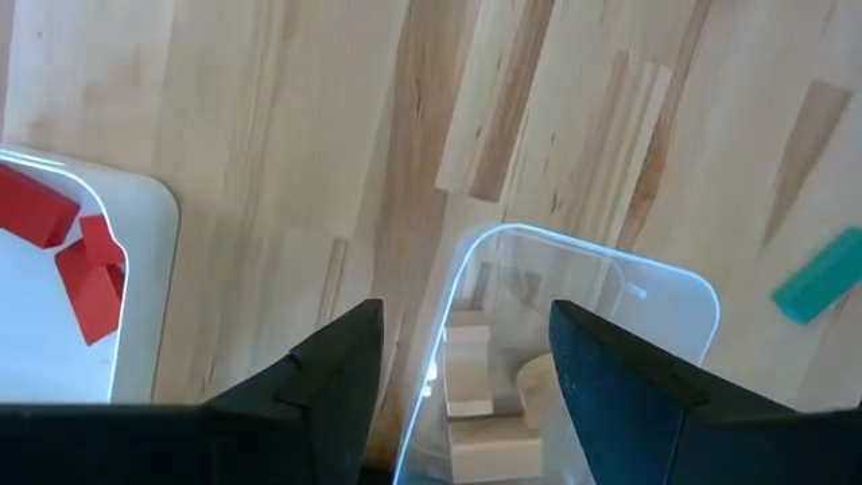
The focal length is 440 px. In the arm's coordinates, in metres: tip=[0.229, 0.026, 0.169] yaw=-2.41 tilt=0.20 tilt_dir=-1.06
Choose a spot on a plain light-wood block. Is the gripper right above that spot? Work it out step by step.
Plain light-wood block: at (494, 445)
Going straight down, the gripper lands at: (437, 233)
Gap right in the picture ≈ 0.036 m
Gap up in the picture ≈ -0.138 m
Picture right, in the arm's axes = (cos(yaw), sin(yaw)) = (cos(-2.41), sin(-2.41)) = (-0.744, -0.668)
Picture up, in the arm's axes = (-sin(yaw), cos(yaw)) = (0.668, -0.744)
Move = gap right * picture right + gap up * picture up = 0.036 * (-0.744, -0.668) + (-0.138) * (0.668, -0.744) = (-0.119, 0.079) m
New position = tip + move = (0.229, 0.026) + (-0.119, 0.079) = (0.110, 0.105) m
Distance to move = sqrt((-0.119)^2 + 0.079^2) = 0.143 m
Lined up (within 0.02 m)? 0.143 >= 0.02, so no
